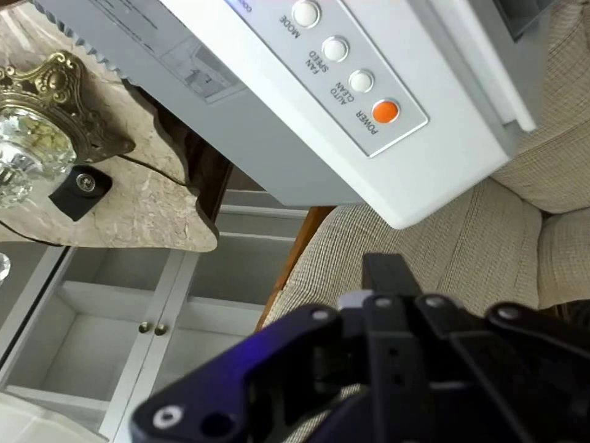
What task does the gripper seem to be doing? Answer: Possibly reaching to press an appliance's button
Q: distance between the pale veined tabletop at (153,215) and the control strip at (338,73)? Report lengths in inches. Answer: 28.0 inches
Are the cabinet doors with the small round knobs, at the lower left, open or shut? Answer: Shut
Pick the nearer of the control strip at (338,73) and the pale veined tabletop at (153,215). Answer: the control strip
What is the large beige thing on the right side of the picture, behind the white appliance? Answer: It is a sofa or armchair covered in beige textured fabric.
